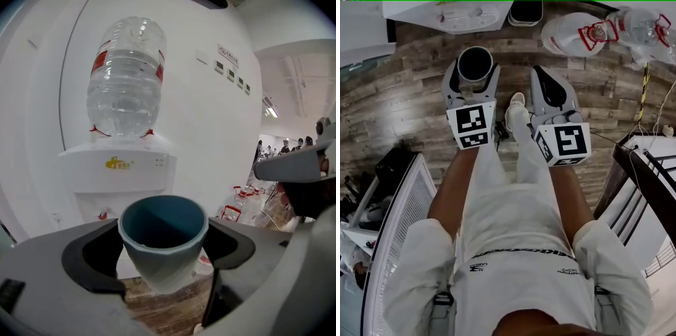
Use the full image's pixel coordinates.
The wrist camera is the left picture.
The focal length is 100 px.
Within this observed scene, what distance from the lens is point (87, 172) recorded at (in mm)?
186

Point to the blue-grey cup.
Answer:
(163, 244)

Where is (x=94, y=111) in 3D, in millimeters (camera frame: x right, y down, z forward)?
(-203, -158, 212)

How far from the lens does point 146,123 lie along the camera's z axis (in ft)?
0.993

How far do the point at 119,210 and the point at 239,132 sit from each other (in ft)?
3.394

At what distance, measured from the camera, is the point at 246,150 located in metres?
0.889

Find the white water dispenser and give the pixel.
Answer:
[116, 171]

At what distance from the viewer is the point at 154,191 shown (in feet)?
0.926

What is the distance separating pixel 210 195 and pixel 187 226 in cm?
86.1

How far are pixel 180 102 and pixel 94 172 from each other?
0.541m

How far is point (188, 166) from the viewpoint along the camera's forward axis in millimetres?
653

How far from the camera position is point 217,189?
2.857 feet

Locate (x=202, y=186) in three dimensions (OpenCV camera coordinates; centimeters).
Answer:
(27.7, 14.5, 76.9)

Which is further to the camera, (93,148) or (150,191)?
(150,191)

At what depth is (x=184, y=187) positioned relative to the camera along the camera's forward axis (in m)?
0.696

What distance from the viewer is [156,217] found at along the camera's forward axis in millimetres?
101

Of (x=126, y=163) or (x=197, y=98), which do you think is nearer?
(x=126, y=163)

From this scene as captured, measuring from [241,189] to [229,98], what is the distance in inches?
35.12

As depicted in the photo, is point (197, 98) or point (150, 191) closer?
point (150, 191)
